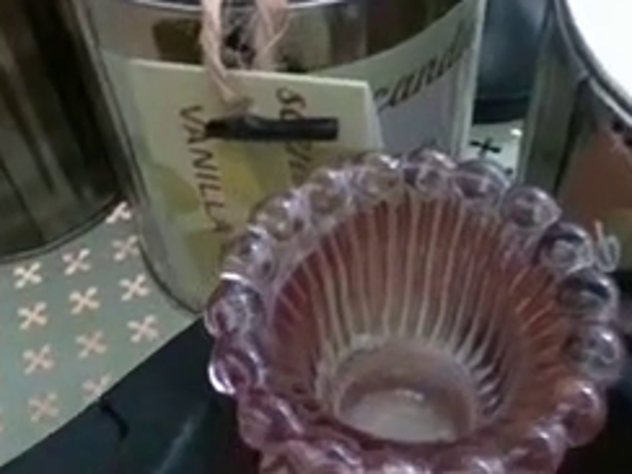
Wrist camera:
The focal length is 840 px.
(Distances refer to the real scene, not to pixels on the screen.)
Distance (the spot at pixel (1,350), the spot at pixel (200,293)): 49 mm.
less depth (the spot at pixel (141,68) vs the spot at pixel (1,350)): The spot at pixel (141,68).
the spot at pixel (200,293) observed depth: 166 mm.
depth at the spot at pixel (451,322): 92 mm.
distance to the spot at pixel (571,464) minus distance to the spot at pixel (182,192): -44 mm.
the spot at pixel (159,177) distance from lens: 136 mm.
